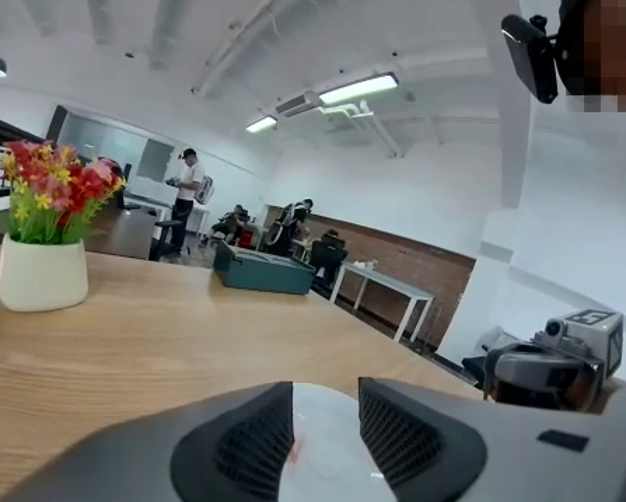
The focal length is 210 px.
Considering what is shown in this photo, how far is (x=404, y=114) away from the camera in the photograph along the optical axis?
9.150 ft

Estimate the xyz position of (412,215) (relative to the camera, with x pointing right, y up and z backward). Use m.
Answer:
(1.528, 0.577, -3.097)

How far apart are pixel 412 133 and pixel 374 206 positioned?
4.536 ft

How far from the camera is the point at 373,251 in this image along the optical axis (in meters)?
3.562

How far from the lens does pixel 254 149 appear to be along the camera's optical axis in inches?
219.57

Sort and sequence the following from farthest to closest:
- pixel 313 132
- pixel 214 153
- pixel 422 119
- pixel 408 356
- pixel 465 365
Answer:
pixel 214 153 > pixel 313 132 > pixel 422 119 > pixel 465 365 > pixel 408 356

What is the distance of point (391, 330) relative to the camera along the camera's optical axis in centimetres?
294.6

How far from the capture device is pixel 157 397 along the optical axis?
132mm

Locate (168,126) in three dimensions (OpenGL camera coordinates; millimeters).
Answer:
(-3491, 3094, -4344)

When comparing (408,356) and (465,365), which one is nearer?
(408,356)

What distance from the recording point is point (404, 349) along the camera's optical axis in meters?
0.411

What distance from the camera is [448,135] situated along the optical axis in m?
2.707

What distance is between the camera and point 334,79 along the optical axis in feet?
9.368

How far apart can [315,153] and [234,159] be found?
2.178 meters

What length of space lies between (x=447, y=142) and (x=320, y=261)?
2739 mm

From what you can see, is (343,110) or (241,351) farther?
(343,110)

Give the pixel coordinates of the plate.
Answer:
[339, 474]

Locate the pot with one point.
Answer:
[45, 272]

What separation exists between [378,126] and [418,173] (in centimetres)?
96.2
